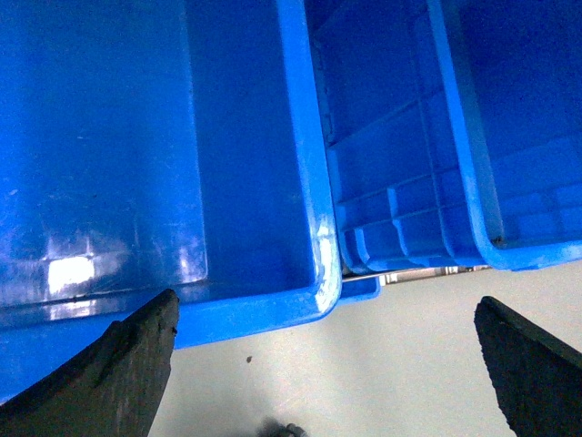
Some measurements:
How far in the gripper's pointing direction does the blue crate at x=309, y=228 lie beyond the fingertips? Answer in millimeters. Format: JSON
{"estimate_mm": 77}

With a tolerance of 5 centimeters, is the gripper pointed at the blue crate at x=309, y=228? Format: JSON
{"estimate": true}

